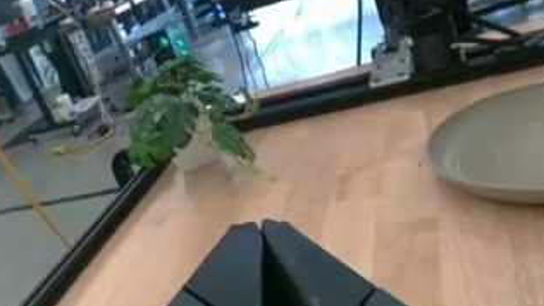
For this image, is the spot at (283, 105) less than 100 centimetres away from the camera? Yes or no?
Yes
For this image, is the spot at (296, 255) less than 5 centimetres away from the camera? Yes or no?
No
For this image, is the spot at (302, 36) less than 200 centimetres away from the camera? Yes or no?
No
For this image, is the spot at (539, 24) less than 50 centimetres away from the camera? Yes or no?
No
For this image, is the spot at (293, 172) less than 100 centimetres away from the camera? Yes or no?
Yes
For this image, is the spot at (69, 124) less than 700 centimetres away from the camera? Yes or no?
Yes
Say the depth of the spot at (302, 61).
Roughly 313.3 centimetres
how far is the spot at (283, 105) from the spot at (302, 36) in real life
Roughly 251.1 centimetres
